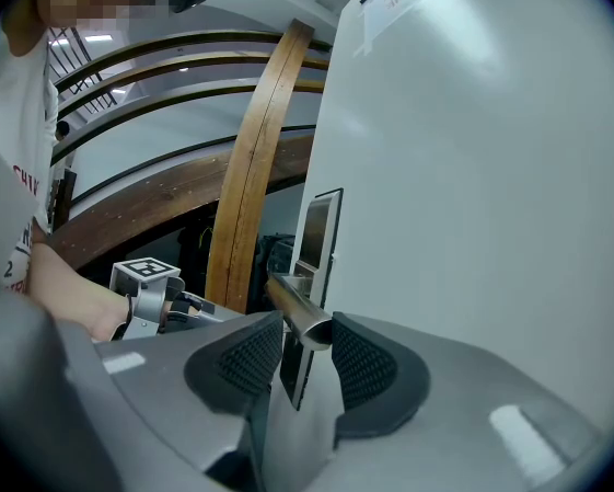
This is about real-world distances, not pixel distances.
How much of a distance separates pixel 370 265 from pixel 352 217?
6.4 cm

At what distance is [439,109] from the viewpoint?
96 mm

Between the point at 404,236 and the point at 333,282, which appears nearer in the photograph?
the point at 404,236

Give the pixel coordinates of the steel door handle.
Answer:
(291, 297)

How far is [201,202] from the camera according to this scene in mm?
608

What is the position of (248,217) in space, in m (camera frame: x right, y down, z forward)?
(-0.208, -0.100, 0.568)

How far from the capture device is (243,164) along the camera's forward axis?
0.530 metres

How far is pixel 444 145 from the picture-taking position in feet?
0.317

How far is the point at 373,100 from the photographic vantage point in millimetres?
172

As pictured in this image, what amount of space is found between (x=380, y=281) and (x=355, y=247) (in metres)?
0.050

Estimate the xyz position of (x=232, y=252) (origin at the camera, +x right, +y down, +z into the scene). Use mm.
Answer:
(-260, 25, 555)

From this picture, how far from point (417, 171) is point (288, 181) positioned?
766mm

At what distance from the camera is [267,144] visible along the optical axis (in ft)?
1.833

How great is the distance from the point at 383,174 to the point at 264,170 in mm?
521

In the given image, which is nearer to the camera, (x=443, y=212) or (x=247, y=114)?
(x=443, y=212)

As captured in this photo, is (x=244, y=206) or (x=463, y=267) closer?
(x=463, y=267)

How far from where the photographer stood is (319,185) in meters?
0.275

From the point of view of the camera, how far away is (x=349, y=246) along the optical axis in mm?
191
